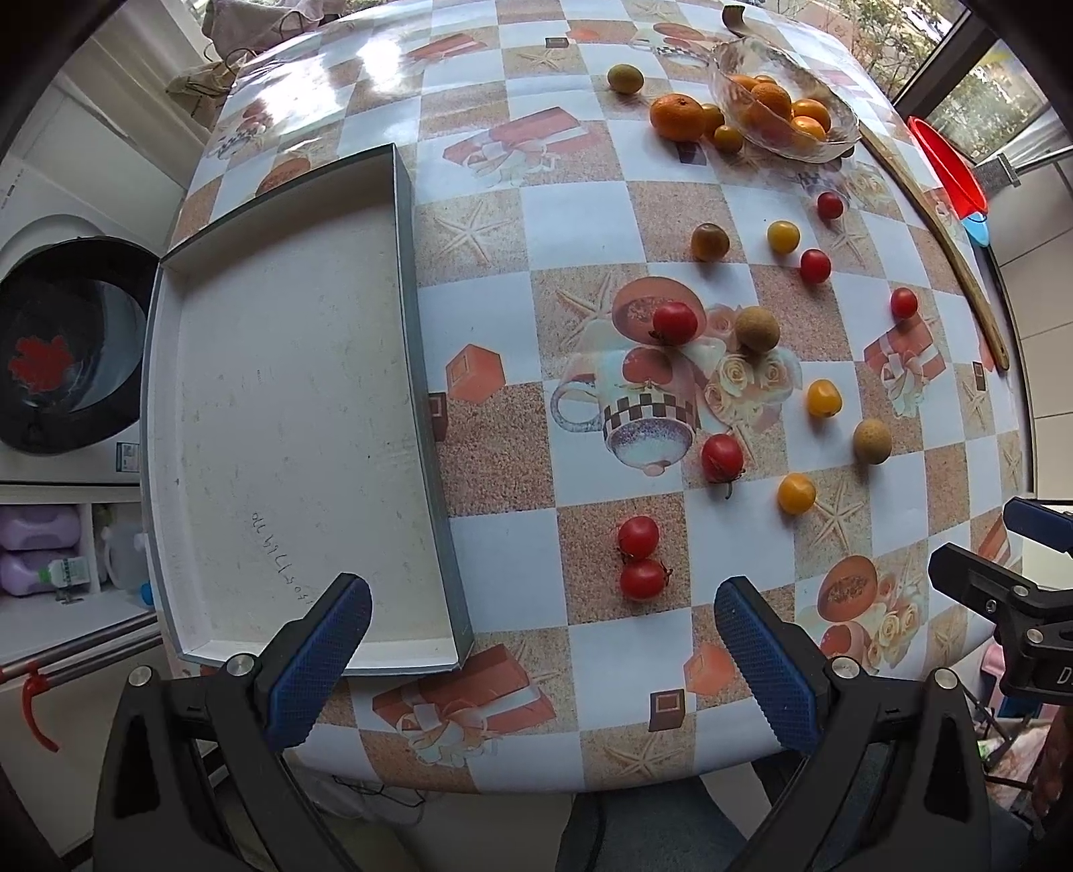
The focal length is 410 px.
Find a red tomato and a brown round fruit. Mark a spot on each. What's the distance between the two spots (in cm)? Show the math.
Red tomato: pixel (638, 534), depth ≈ 18.8 cm
Brown round fruit: pixel (873, 446), depth ≈ 17.9 cm
Difference in the image plane ≈ 14.9 cm
Depth difference = 18.8 − 17.9 = 0.9 cm
Distance = √(difference in the image plane² + depth difference²) = √(14.9² + 0.9²) = 14.9 cm
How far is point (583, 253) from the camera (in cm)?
21.0
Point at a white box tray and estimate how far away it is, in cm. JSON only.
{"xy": [288, 470], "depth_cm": 20.4}
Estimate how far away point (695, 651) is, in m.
0.196
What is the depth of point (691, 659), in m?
0.196
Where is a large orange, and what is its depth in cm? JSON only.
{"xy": [676, 116], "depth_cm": 18.8}
